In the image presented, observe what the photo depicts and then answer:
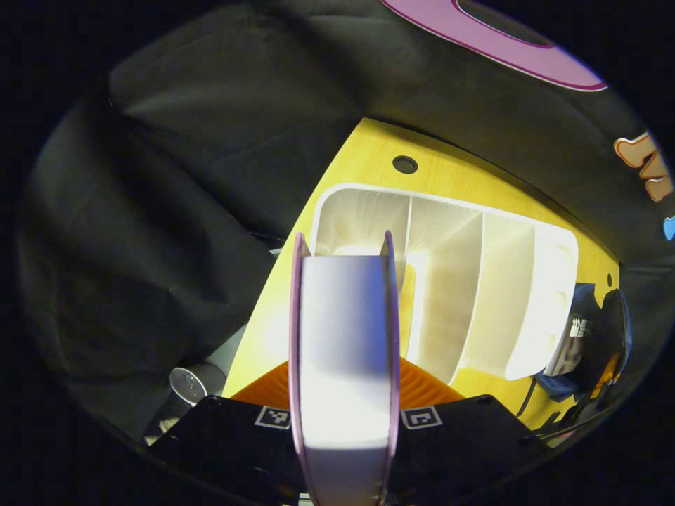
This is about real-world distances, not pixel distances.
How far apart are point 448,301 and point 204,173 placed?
54.7 centimetres

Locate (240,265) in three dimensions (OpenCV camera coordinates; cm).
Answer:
(-30.9, 4.3, 66.7)

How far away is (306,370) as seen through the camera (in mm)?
77

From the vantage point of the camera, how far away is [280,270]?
0.32 meters

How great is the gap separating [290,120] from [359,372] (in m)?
0.49

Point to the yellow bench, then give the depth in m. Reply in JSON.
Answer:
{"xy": [432, 176], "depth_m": 0.397}

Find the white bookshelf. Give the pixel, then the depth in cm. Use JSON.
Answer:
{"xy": [460, 295], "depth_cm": 22.5}

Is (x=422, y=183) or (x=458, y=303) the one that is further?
(x=422, y=183)

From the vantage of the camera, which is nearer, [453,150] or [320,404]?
[320,404]

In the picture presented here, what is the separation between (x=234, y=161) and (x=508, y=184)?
2.072 ft

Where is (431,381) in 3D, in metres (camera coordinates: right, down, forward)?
(0.045, 0.072, 0.087)

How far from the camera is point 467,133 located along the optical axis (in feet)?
0.99

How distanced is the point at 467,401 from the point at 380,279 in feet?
0.25

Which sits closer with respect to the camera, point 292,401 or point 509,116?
point 292,401

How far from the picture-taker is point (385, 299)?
91mm

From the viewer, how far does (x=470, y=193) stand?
390 mm

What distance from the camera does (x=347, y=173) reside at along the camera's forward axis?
393 mm

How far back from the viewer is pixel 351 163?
39.9 centimetres

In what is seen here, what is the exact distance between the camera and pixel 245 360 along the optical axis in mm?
292

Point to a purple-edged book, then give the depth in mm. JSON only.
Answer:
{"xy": [344, 351], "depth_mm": 81}
